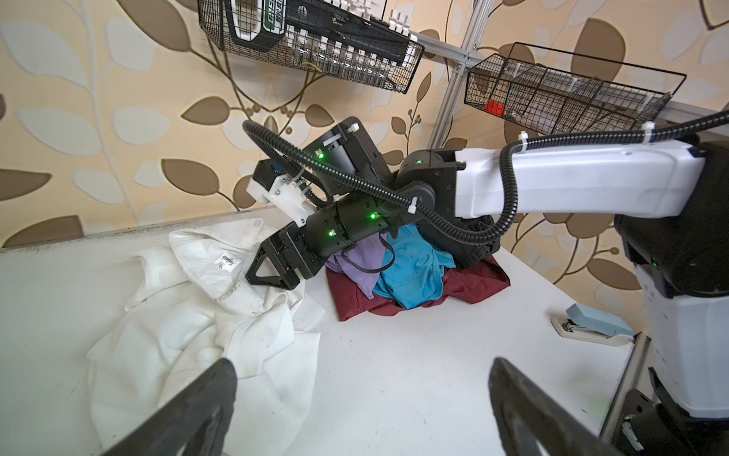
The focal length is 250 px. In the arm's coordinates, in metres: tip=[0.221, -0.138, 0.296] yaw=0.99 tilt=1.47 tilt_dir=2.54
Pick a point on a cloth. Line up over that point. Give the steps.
Cloth: pixel (411, 282)
Where the gripper would land: below the picture
Error right in the picture ≈ 0.146 m
Error up in the picture ≈ 0.302 m
Picture right, in the arm's axes = (cos(yaw), sin(yaw)) = (cos(0.99), sin(0.99)) = (0.549, 0.836)
Picture up, in the arm's axes = (-sin(yaw), cos(yaw)) = (-0.836, 0.549)
Move = error right * picture right + error up * picture up = 0.146 * (0.549, 0.836) + 0.302 * (-0.836, 0.549) = (-0.172, 0.288) m
New position = tip + move = (0.221, -0.138) + (-0.172, 0.288) = (0.049, 0.150) m
Distance to move = sqrt((-0.172)^2 + 0.288^2) = 0.335 m
Lined up to begin with (within 0.02 m)? 0.335 >= 0.02, so no
